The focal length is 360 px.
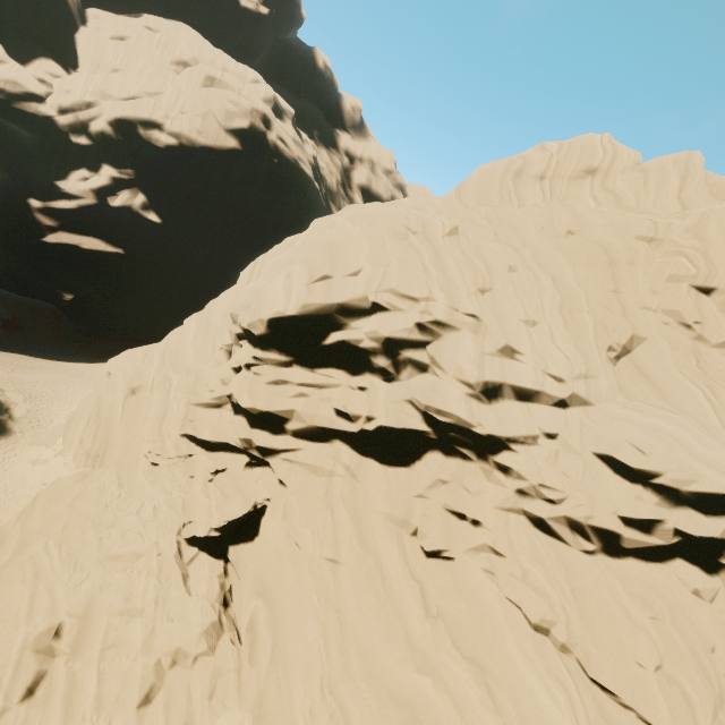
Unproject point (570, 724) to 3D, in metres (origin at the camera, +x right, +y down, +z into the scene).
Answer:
(6.05, 10.54, 10.55)

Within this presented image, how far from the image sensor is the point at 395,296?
15.2m

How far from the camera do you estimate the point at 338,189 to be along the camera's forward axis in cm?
7331

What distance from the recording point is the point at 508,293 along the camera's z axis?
16125 mm

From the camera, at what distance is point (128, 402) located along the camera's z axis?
23422 millimetres

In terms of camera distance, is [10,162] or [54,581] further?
[10,162]

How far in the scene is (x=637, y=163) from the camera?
78.0 ft

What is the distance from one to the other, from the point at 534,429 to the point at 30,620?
58.3 ft

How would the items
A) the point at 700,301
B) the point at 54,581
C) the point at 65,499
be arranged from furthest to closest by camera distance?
the point at 700,301 > the point at 65,499 > the point at 54,581

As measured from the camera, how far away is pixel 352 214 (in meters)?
18.9

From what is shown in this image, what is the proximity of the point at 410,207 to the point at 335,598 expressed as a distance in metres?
21.1

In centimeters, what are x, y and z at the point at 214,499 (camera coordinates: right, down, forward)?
(-699, 645, 1714)

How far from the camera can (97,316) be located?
4544 cm

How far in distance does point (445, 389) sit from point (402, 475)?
4.42m

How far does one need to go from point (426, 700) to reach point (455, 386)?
10.1 metres

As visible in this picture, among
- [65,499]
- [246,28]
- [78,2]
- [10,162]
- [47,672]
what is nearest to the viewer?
[47,672]

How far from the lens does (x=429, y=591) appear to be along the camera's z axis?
549 inches

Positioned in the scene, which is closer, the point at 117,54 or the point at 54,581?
the point at 54,581

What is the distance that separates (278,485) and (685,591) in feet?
52.8

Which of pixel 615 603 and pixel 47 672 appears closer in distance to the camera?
pixel 47 672

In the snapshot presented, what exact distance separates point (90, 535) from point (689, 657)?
2089cm

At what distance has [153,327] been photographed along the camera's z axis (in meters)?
50.7

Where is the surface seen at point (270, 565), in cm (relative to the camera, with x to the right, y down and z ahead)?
(-383, 843, 1503)
